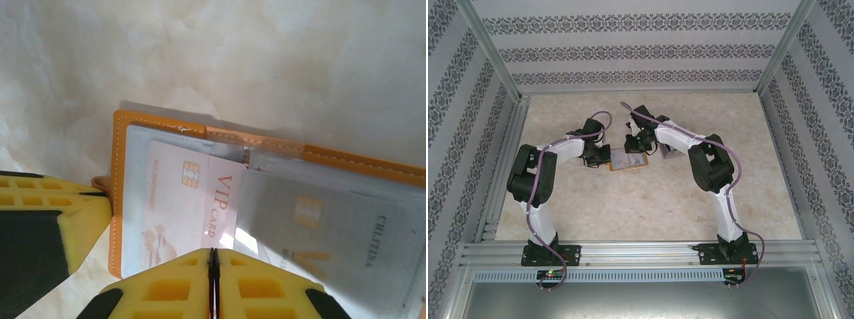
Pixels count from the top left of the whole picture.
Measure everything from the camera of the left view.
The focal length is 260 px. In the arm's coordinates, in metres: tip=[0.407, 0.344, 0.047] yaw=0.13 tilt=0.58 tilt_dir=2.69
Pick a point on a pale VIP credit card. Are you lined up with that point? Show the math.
Pale VIP credit card: at (174, 206)
Going straight down, the gripper lands at: (235, 241)
Error right in the picture ~ -0.035 m
Error up in the picture ~ 0.009 m
Picture right, in the arm's axes = (cos(yaw), sin(yaw)) = (cos(0.13), sin(0.13)) = (0.992, 0.130)
Picture up, in the arm's axes = (-sin(yaw), cos(yaw)) = (-0.130, 0.992)
Move = error right * picture right + error up * picture up = -0.035 * (0.992, 0.130) + 0.009 * (-0.130, 0.992) = (-0.036, 0.004) m
Goal = tip + move = (0.407, 0.344) + (-0.036, 0.004) = (0.371, 0.348) m
Distance to move = sqrt((-0.036)**2 + 0.004**2) = 0.036 m
Lined up (within 0.02 m)? 0.036 >= 0.02, so no
